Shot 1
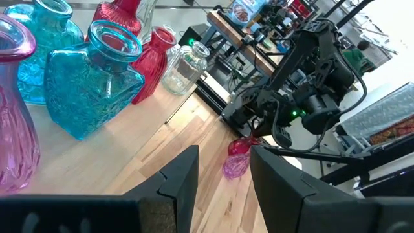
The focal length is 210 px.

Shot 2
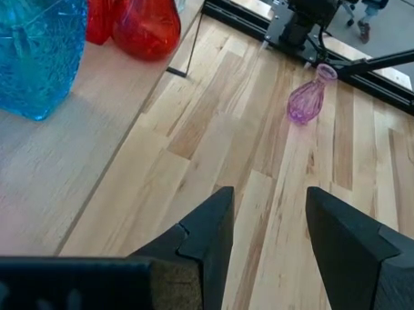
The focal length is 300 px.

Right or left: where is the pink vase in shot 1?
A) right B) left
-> B
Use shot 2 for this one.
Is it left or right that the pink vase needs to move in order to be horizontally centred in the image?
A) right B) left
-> B
